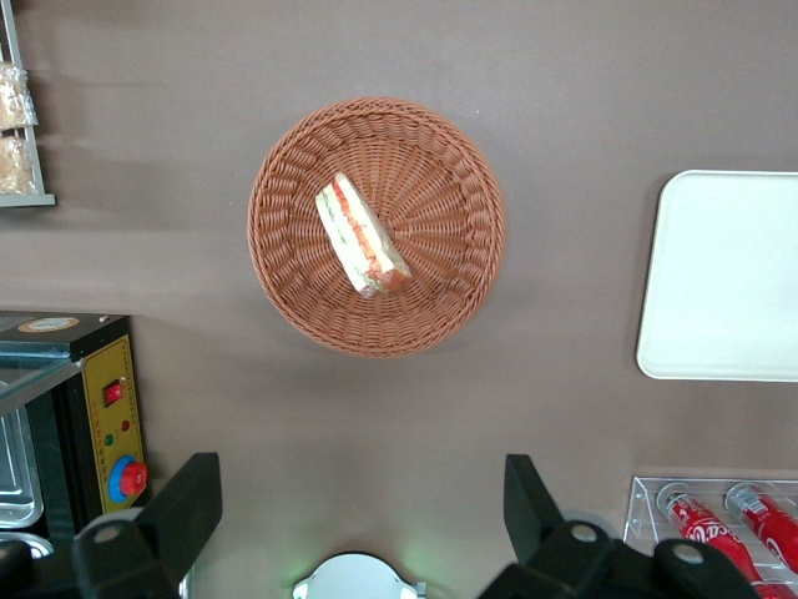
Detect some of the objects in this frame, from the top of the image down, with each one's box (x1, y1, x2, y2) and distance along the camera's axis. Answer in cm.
- brown wicker basket: [248, 97, 505, 357]; 58.3 cm
- white rectangular tray: [637, 171, 798, 382]; 62.0 cm
- plastic wrapped bread: [315, 172, 411, 297]; 49.6 cm
- black yellow toaster machine: [0, 311, 147, 548]; 54.2 cm
- clear plastic bin: [623, 477, 798, 592]; 69.8 cm
- red soda bottle: [657, 483, 796, 599]; 60.7 cm
- red soda bottle: [724, 483, 798, 573]; 61.3 cm

